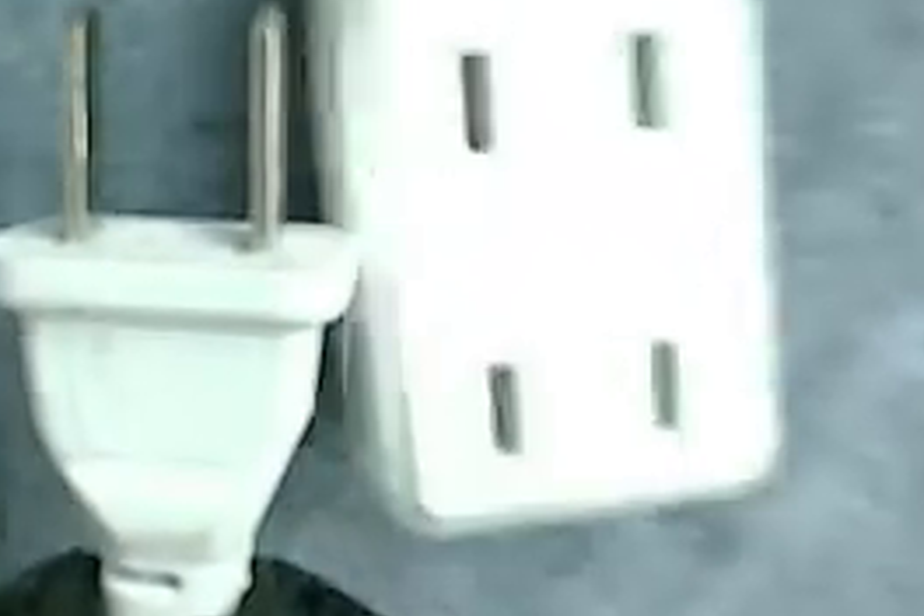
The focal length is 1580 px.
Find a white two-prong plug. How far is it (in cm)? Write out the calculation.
Location: (176, 334)
Edge pixels: (37, 418), (320, 338)
Apparent size = √((320 - 37)² + (418 - 338)²) = 294 px
True size ≈ 2.2 cm
Distance from the camera = focal length · true size / apparent size = 1580 · 2.2 / 294 = 11.8 cm
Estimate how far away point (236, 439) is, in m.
0.118
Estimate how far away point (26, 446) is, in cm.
15.1
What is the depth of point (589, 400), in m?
0.127
